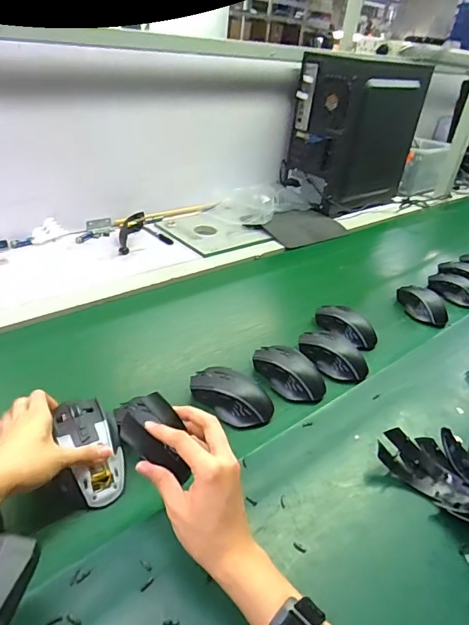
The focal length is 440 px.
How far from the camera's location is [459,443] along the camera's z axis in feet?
1.839

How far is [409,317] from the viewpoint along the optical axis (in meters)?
0.853

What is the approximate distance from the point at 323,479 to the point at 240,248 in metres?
0.601

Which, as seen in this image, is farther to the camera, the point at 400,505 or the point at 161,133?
the point at 161,133

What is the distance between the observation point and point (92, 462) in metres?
0.446

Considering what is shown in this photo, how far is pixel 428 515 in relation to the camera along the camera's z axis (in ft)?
1.592

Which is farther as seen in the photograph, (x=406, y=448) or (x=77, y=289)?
(x=77, y=289)

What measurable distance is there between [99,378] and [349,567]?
1.711ft

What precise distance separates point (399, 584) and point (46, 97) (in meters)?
0.956

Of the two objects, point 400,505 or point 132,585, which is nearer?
point 132,585

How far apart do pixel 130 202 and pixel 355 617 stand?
90.3 cm

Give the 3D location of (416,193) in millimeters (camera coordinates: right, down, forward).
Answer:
(629, -411, 1529)

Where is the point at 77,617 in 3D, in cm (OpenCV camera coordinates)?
(-13.0, 25.2, 36.7)

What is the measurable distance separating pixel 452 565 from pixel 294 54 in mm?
1116

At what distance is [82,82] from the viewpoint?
87.4 centimetres

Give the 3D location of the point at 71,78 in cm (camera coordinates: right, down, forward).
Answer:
(-31.7, -45.5, 86.1)

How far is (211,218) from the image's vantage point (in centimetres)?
110.9

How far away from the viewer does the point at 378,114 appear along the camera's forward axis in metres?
1.180

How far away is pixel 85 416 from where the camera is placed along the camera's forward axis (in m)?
0.481

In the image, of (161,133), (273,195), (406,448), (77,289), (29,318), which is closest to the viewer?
(406,448)

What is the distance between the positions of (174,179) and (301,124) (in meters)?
0.401

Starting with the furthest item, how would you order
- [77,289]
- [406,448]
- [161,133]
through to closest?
[161,133] > [77,289] > [406,448]

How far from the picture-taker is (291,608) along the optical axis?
0.338 m
